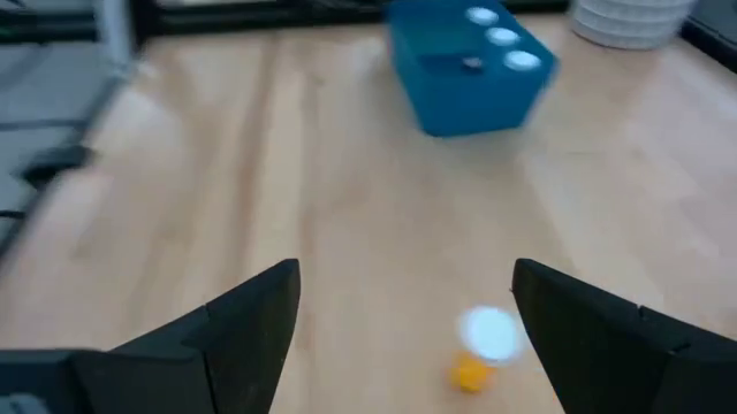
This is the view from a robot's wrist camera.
### In gripper terms, how much left/right and up/down until the tool tip points at the blue bin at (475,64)?
right by 11.1 cm / up by 6.1 cm

### Is the round white cap at (521,61) right of the gripper or left of it?
right

### How big a vertical shift, in the gripper's own frame, aims the gripper at the round white cap at (521,61)?
up by 6.3 cm

### How far ahead along the tool axis is the blue bin from the TCP?
approximately 37.4 cm

